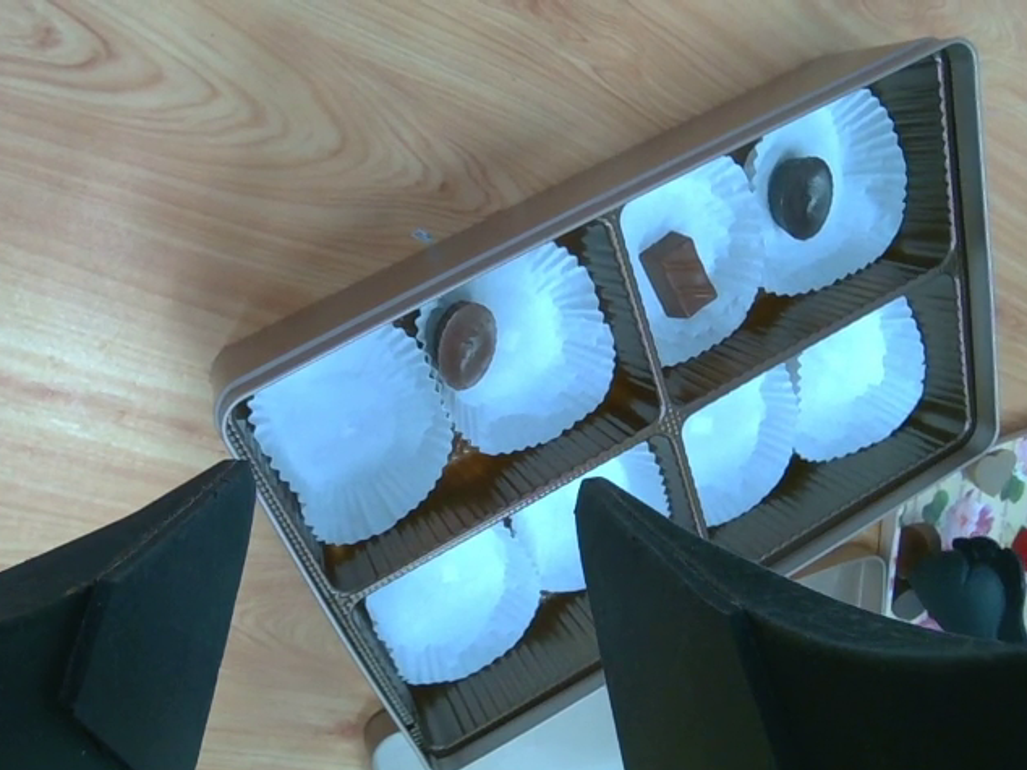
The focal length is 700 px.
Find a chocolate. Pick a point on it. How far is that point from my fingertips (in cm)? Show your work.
Where the fingertips would meet: at (412, 483), depth ≈ 14.9 cm
Chocolate: at (673, 263), depth ≈ 30.5 cm
Forward = object depth - fingertip depth = 30.5 - 14.9 = 15.6 cm
Right of the fingertips ≈ 11.3 cm
Down from the fingertips ≈ -7.6 cm
Distance = √(forward² + right² + down²) = √(15.6² + 11.3² + (-7.6)²) = 20.7 cm
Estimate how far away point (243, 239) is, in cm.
26.7
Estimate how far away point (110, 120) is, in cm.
24.2
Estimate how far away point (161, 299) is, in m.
0.265
